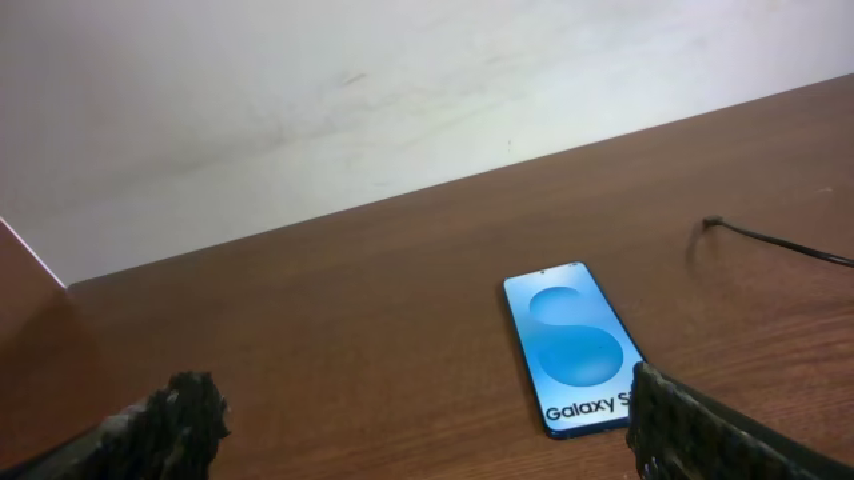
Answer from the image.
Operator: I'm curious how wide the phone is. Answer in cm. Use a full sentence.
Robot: The phone has a width of 7.2 cm.
